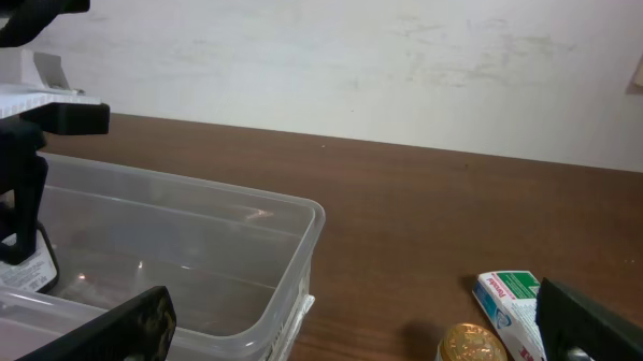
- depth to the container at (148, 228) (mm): 319
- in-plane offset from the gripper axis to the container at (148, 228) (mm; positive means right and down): [-178, 104]
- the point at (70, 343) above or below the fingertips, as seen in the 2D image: below
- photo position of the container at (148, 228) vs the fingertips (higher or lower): higher
